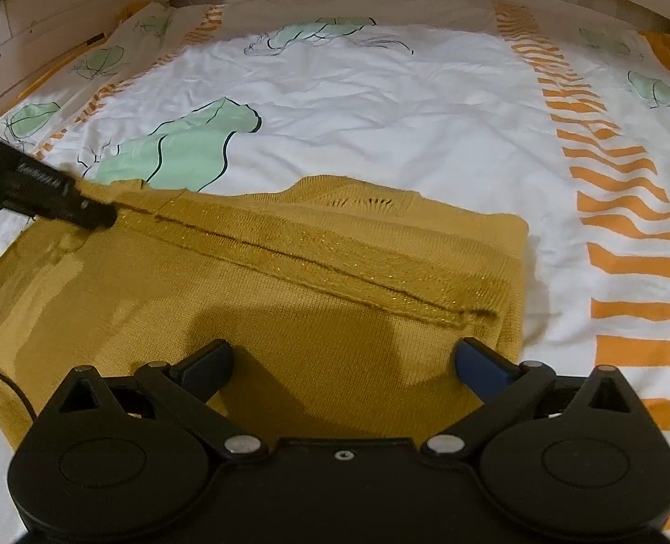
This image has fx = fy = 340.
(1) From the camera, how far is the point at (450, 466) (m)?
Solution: Close to 0.051 m.
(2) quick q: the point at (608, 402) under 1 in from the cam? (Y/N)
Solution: N.
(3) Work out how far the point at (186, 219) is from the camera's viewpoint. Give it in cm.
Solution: The camera is 19.0 cm from the point at (186, 219).
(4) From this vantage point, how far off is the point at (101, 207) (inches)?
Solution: 8.4 in.
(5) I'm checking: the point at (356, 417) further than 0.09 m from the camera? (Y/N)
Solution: Y.
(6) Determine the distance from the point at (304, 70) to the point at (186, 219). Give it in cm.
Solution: 32.4 cm or so.
